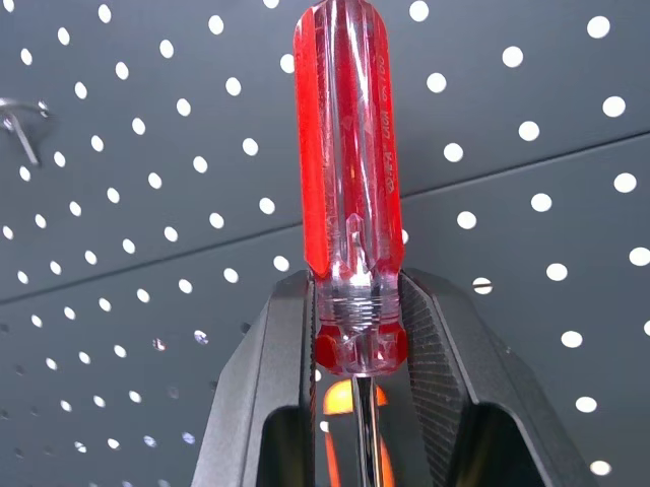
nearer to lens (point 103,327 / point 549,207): point 549,207
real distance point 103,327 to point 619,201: 21.4 centimetres
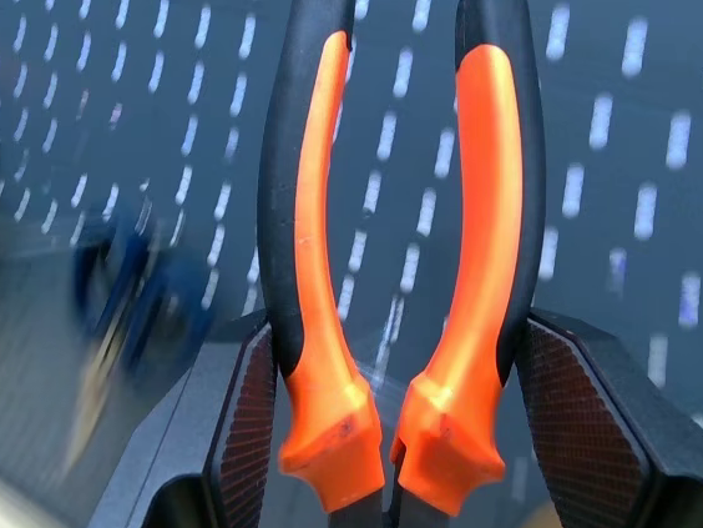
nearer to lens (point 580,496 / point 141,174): point 580,496
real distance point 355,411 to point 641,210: 11.4 centimetres
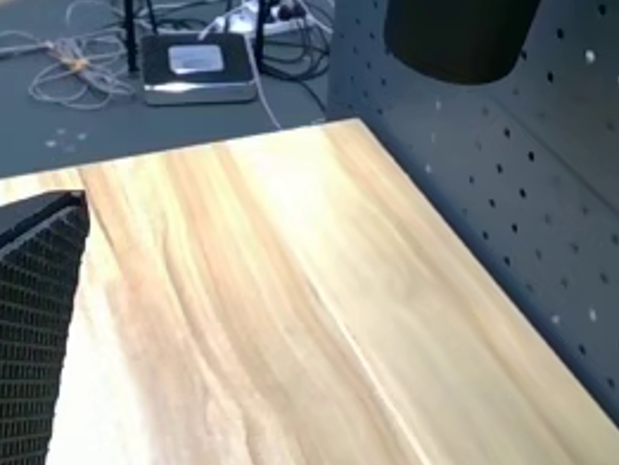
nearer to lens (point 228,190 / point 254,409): point 254,409
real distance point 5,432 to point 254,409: 38.0 centimetres
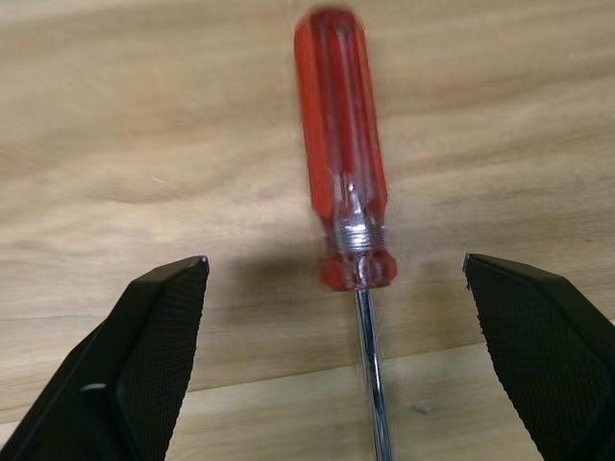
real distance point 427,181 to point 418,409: 7.1 centimetres
